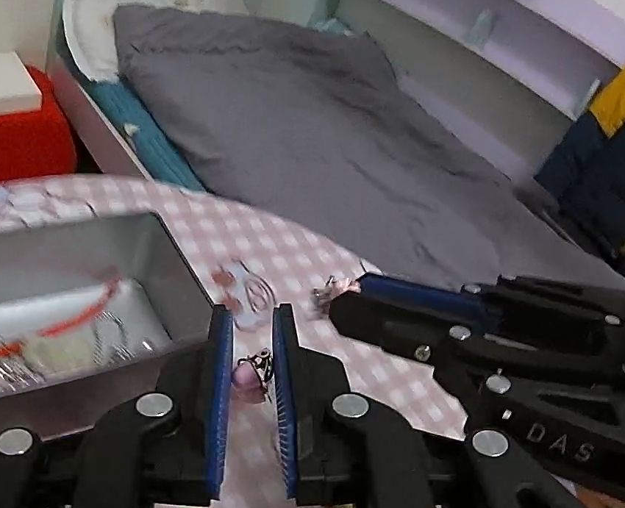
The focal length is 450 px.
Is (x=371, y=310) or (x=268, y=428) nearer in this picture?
(x=371, y=310)

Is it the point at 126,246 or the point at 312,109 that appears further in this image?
the point at 312,109

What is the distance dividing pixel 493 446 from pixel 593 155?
1329 millimetres

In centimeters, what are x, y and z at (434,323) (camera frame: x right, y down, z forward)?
(4.2, 2.4, 15.0)

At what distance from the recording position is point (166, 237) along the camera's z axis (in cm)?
25.0

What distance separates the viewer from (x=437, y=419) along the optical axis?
1.042 ft

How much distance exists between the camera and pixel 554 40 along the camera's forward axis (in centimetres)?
126.0

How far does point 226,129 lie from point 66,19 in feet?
2.101

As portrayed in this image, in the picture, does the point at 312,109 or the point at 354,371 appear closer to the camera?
the point at 354,371

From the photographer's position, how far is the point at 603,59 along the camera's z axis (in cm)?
115.9

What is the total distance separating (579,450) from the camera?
0.092 metres

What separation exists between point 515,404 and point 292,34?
1.465 m

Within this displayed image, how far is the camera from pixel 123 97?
0.994 meters

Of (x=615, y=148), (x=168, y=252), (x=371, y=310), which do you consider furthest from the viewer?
(x=615, y=148)

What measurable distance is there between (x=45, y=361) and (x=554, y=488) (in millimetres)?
246

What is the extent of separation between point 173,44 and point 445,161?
81.5 cm

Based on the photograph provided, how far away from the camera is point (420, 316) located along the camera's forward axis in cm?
15.2

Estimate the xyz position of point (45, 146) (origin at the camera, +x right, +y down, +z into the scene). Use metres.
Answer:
(-0.683, -0.268, 1.003)

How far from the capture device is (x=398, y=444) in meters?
0.073

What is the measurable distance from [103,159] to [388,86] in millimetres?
1057

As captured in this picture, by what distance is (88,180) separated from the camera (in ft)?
1.122

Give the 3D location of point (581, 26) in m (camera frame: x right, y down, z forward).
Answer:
(0.937, -0.716, 1.192)

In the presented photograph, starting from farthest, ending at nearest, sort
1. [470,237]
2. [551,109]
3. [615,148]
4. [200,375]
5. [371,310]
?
[551,109] → [615,148] → [470,237] → [371,310] → [200,375]
